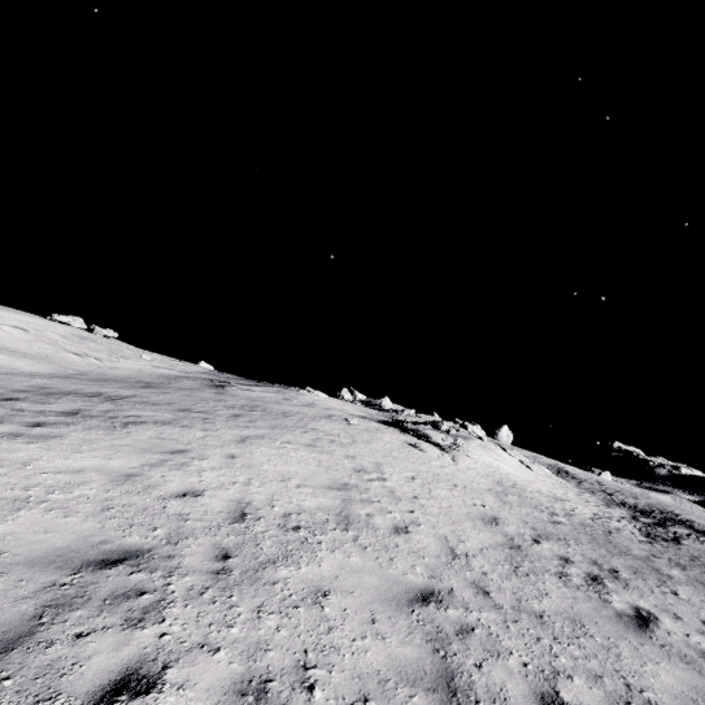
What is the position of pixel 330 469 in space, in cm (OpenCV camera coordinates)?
(-60, 312, 1096)

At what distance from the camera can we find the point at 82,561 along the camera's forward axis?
4696 millimetres

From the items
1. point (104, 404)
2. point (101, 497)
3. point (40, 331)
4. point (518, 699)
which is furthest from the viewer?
point (40, 331)

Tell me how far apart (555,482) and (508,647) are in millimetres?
19964

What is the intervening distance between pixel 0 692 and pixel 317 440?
1019 centimetres

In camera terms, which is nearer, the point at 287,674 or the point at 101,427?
the point at 287,674

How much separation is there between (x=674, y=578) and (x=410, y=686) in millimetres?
9713

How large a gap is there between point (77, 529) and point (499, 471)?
49.0 feet

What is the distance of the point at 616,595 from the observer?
26.6 ft

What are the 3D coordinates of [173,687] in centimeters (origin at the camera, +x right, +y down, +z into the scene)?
(-147, 275, 336)

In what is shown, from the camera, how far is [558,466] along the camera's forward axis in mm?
37194

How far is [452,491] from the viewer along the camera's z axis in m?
12.5

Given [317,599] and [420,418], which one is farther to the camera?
[420,418]

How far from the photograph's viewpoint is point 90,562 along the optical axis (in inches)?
186

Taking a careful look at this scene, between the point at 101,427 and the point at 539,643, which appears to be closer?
the point at 539,643

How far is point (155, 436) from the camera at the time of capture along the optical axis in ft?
32.0

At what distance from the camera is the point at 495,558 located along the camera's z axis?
27.5ft

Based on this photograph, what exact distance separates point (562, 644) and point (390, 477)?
6426 millimetres

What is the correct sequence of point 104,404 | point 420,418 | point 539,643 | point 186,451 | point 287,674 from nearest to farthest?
1. point 287,674
2. point 539,643
3. point 186,451
4. point 104,404
5. point 420,418

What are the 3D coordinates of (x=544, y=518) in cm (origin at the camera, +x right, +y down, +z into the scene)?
(581, 508, 1284)

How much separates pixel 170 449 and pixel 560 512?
12.9 m

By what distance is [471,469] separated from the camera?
15.7 meters

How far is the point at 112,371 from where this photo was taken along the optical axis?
56.0 ft
